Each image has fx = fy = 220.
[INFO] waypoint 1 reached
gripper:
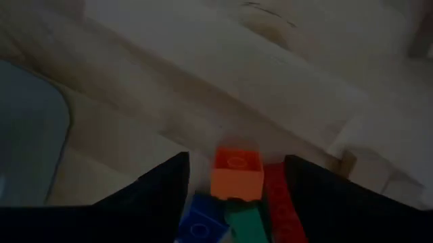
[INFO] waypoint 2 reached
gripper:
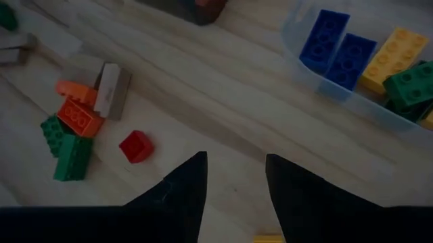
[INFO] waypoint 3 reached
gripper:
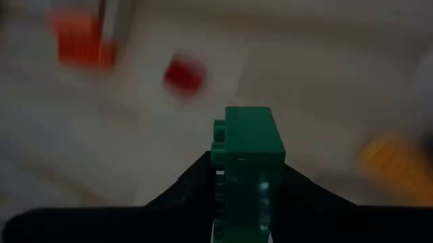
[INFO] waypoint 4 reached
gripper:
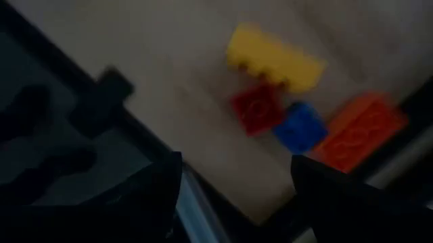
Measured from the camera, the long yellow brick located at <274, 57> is 0.15 meters away.
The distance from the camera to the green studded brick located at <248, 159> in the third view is 0.07 meters.
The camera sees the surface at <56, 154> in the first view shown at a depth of 0.17 meters.
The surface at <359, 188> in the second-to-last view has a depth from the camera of 0.21 meters.
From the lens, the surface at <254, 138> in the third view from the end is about 0.27 meters away.
